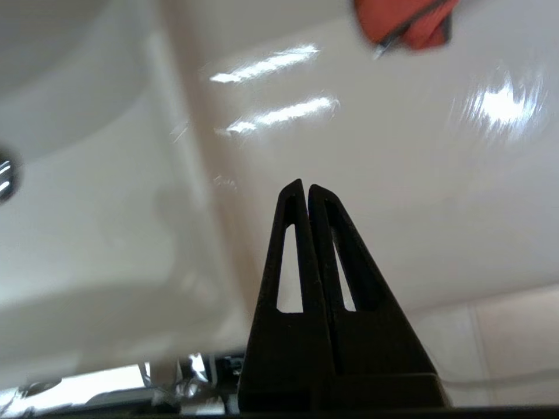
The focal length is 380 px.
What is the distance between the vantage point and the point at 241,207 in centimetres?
33.4

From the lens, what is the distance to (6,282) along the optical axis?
45.7 centimetres

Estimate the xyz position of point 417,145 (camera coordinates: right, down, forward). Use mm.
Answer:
(114, -53, 307)

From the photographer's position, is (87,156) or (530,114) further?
(87,156)

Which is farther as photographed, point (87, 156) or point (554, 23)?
point (87, 156)

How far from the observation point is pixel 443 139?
0.303 metres

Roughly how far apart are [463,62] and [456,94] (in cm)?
2.4

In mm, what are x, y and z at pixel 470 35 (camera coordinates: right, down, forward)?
(148, -135, 287)

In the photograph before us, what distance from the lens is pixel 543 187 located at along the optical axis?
0.964ft

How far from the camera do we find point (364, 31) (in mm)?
299

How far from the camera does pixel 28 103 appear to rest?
0.423m

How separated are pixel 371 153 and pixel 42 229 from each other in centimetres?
38.4

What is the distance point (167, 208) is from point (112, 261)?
3.97 inches

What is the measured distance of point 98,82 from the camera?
0.381 metres

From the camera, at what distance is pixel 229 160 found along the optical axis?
331 mm

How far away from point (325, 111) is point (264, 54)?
7.1 cm

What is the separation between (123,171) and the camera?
0.396 metres

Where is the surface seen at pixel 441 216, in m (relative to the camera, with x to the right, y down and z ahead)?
(0.136, 0.006, 0.312)

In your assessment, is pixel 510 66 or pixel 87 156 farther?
pixel 87 156

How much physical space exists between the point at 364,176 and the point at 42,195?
0.370 metres
